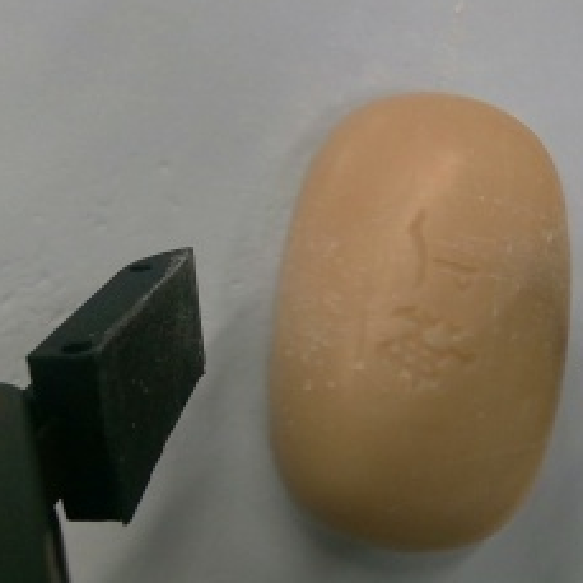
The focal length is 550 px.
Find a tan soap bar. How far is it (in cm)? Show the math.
Pixel: (423, 306)
Endpoints: (396, 548), (447, 95)
Size in pixels = sqrt((447 - 396)^2 + (548 - 95)^2) = 456 px
Real size: about 9.1 cm
Distance from the camera = focal length * real size / size in pixels = 550 * 9.1 / 456 = 11.0 cm
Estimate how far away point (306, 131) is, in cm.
13.2
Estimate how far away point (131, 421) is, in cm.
7.7
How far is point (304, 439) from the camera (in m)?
0.103
